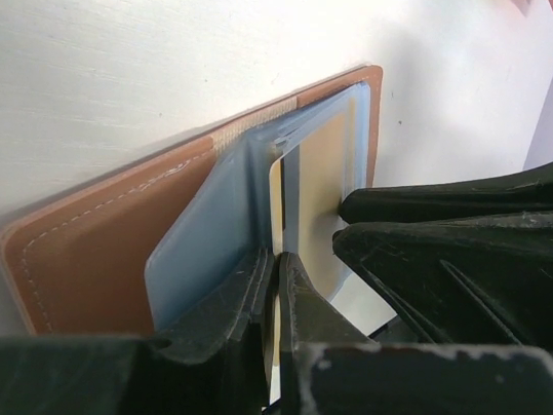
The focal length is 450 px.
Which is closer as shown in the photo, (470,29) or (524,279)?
(524,279)

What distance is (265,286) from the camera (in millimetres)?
110

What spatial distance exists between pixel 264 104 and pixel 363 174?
7.5 centimetres

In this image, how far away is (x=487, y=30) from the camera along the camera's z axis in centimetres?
31.4

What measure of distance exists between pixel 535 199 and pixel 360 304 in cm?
13.0

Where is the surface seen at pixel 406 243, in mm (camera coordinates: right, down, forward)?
(44, 12, 149)

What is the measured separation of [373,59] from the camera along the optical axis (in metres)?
0.191

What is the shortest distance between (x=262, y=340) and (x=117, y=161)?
0.054 metres

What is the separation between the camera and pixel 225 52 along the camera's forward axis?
123mm

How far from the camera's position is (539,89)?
58.0 cm

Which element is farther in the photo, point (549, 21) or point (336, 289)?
point (549, 21)

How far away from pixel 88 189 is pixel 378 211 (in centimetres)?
11.6

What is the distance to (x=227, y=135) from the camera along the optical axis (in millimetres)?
130

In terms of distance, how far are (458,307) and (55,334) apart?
0.409 feet

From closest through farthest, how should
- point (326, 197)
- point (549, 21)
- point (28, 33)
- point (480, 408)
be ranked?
point (480, 408)
point (28, 33)
point (326, 197)
point (549, 21)

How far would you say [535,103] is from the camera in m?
0.581

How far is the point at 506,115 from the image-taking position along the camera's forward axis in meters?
0.451

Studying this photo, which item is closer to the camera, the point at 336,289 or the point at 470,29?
the point at 336,289

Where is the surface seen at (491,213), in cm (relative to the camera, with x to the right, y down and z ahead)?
(8.6, 0.2, 17.3)

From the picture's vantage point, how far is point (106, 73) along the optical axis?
9.8cm

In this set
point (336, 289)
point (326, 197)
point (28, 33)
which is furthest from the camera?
point (336, 289)

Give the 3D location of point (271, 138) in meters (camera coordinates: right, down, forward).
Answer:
(-0.001, -0.021, 0.134)

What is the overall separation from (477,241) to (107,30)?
4.73 inches
